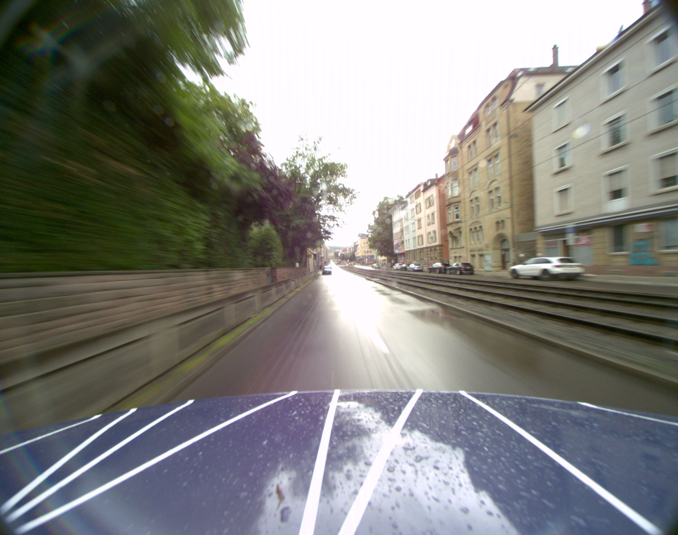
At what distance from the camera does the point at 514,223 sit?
24.7 meters

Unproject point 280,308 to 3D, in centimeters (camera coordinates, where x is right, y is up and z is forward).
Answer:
(-223, -156, 934)

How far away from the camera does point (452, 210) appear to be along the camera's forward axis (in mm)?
34962

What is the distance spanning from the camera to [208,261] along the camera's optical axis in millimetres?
9442

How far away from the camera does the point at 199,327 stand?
4.25 metres

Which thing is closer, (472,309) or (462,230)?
(472,309)

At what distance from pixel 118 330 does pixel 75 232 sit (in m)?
2.01

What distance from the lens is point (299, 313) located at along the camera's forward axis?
9006 mm

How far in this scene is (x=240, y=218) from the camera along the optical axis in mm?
12704

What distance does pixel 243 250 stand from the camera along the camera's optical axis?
13.7 meters

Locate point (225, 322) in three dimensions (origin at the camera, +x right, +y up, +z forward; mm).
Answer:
(-2451, -1190, 5235)

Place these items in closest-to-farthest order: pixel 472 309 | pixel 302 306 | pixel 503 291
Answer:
pixel 472 309 < pixel 302 306 < pixel 503 291

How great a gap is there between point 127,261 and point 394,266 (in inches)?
2584

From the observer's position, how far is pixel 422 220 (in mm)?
48431

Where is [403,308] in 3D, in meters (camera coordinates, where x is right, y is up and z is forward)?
(2.42, -1.53, 9.18)

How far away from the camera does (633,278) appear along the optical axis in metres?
15.1

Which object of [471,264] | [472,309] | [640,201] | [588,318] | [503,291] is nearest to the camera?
[588,318]

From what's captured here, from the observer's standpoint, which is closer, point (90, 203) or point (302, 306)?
point (90, 203)

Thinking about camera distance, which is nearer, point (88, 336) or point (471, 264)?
point (88, 336)

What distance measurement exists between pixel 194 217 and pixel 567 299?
13556 millimetres

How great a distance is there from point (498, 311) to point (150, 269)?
1037 cm

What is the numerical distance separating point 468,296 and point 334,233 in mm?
19677

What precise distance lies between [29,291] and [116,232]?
207 centimetres
